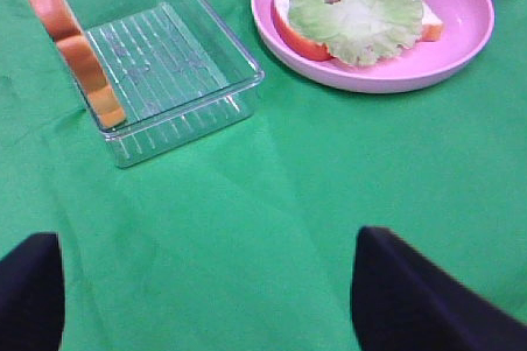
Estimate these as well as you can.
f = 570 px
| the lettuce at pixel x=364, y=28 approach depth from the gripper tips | 38.8 cm. |
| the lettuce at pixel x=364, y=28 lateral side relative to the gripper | Right. |
